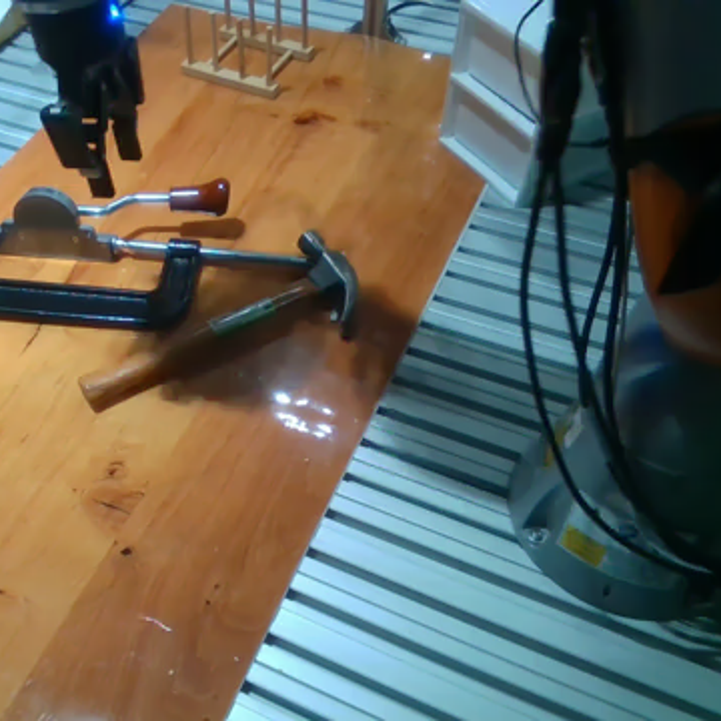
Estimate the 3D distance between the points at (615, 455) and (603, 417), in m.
0.029
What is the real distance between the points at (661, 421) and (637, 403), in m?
0.021
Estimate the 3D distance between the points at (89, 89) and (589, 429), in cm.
48.2
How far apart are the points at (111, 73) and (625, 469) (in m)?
0.520
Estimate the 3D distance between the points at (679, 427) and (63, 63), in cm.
54.1
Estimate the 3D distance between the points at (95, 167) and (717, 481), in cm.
54.5
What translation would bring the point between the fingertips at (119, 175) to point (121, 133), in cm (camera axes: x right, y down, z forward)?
0.2, -3.9, 0.2
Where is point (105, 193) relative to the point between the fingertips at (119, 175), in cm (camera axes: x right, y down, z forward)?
-0.8, 2.3, -3.4
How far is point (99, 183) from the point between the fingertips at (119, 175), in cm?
4.5
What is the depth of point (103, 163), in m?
0.796
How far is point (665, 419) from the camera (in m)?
0.658
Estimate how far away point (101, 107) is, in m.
0.771
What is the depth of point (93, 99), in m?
0.767
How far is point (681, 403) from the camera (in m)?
0.656
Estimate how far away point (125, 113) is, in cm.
82.8
